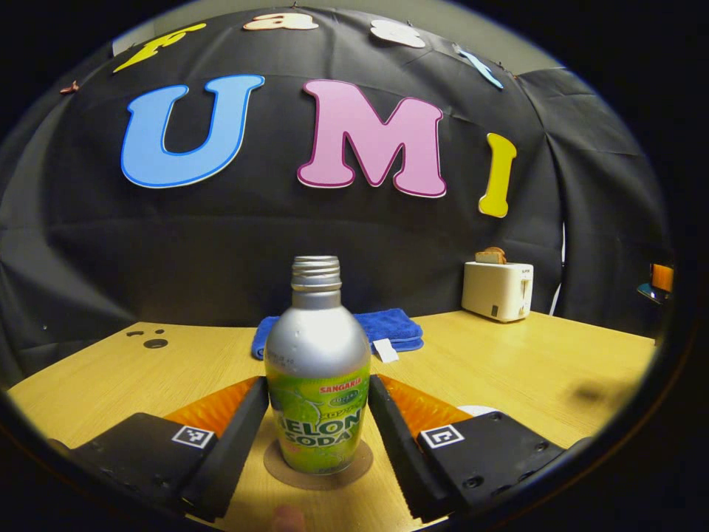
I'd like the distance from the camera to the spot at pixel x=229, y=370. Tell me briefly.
About 28.5 cm from the camera.
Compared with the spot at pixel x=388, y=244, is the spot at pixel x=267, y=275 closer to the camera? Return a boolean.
true
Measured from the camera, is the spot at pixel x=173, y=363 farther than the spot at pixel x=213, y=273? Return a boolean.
false
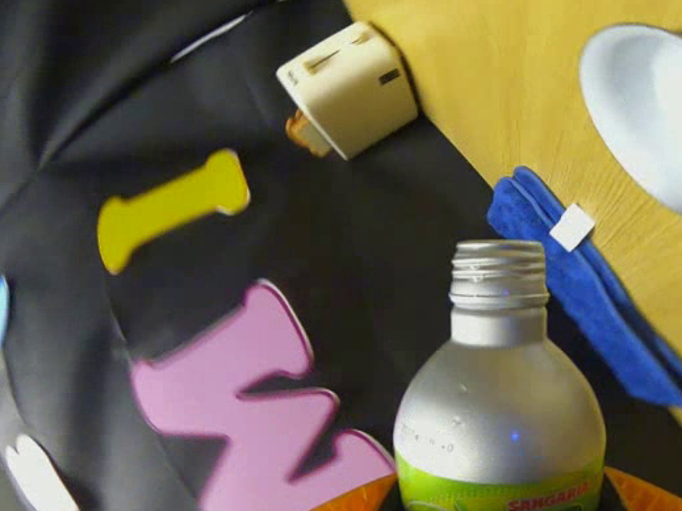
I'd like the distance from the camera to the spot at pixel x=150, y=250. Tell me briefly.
About 69.8 cm from the camera.
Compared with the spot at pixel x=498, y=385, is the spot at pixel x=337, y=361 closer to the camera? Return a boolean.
false
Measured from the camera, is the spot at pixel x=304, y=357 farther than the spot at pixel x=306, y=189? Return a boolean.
false
